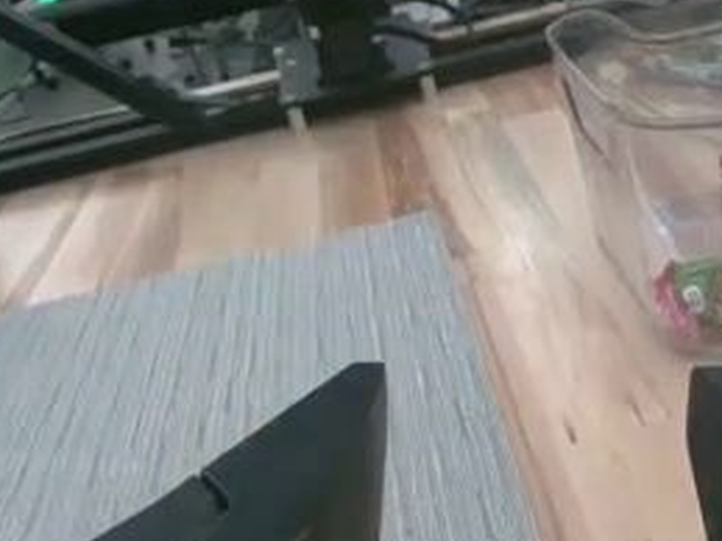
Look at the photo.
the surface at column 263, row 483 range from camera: 2.9 inches
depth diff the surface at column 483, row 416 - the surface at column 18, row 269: -10.1 inches
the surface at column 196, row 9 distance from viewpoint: 44.8 inches
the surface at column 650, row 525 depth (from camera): 11.4 inches
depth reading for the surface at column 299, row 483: 2.9 inches
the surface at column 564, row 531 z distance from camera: 11.7 inches
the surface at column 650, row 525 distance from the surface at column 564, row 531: 1.1 inches
